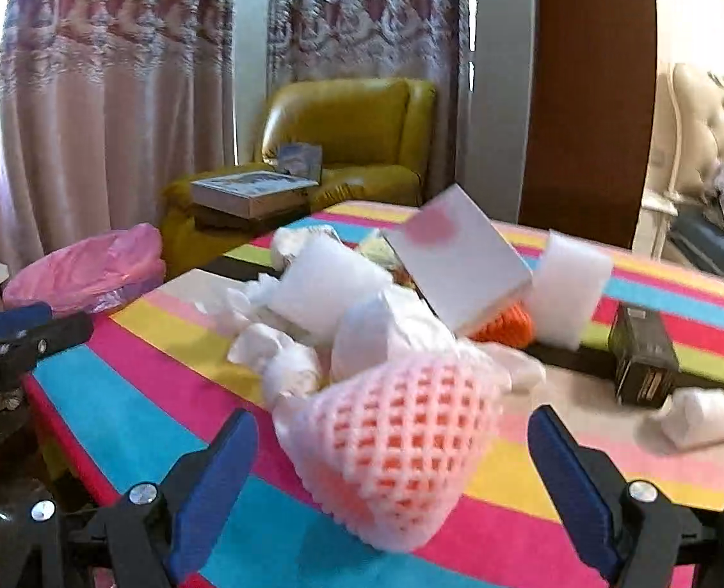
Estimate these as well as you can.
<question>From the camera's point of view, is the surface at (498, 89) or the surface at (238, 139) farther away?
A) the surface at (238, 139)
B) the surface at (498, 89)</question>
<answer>A</answer>
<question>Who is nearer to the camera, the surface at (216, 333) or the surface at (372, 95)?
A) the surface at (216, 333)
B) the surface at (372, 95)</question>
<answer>A</answer>
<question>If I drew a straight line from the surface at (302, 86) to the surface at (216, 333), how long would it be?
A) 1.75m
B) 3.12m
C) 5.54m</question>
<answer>A</answer>
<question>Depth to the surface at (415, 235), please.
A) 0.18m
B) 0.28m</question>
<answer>B</answer>
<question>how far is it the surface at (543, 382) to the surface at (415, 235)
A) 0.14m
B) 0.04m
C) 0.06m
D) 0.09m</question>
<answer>A</answer>
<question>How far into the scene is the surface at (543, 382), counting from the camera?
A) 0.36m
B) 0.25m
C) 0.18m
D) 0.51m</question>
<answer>B</answer>
